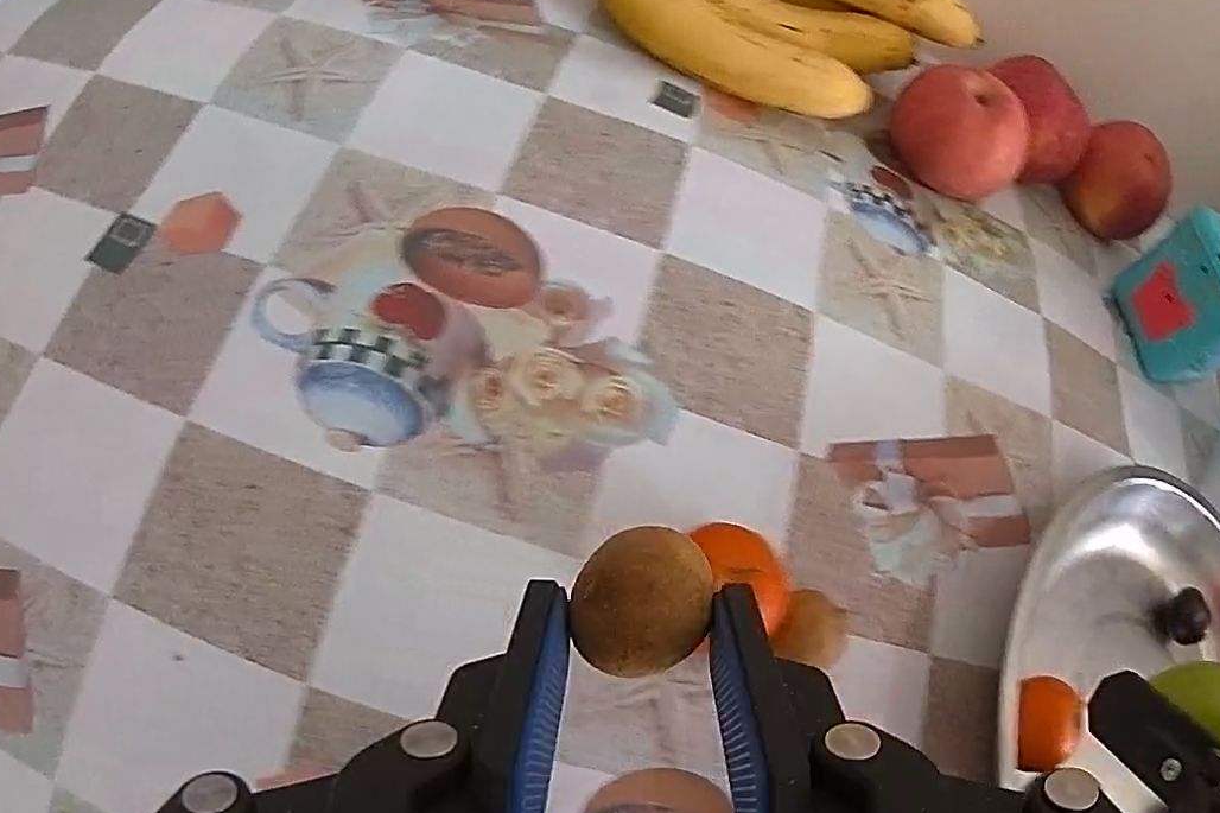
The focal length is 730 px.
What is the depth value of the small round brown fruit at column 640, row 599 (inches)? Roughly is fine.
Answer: 4 inches.
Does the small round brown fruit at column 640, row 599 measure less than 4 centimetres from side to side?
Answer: Yes.
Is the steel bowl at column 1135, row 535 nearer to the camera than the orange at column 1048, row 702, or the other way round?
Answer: The orange.
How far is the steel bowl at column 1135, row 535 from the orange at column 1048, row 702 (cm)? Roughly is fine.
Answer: 12 centimetres.
